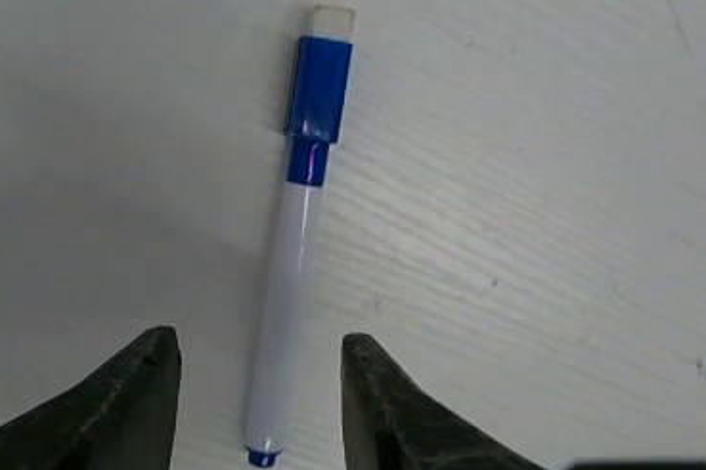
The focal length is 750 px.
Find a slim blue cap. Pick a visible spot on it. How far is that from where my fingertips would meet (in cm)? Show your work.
Where the fingertips would meet: at (257, 349), depth ≈ 14.9 cm
Slim blue cap: at (322, 58), depth ≈ 16.8 cm
Ahead = object depth - fingertip depth = 16.8 - 14.9 = 1.9 cm
Right of the fingertips ≈ 1.4 cm
Down from the fingertips ≈ -6.3 cm
Total distance = sqrt(ahead^2 + right^2 + down^2) = sqrt(1.9^2 + 1.4^2 + (-6.3)^2) = 6.7 cm
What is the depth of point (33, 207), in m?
0.176
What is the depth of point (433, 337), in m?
0.190
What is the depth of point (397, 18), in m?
0.176
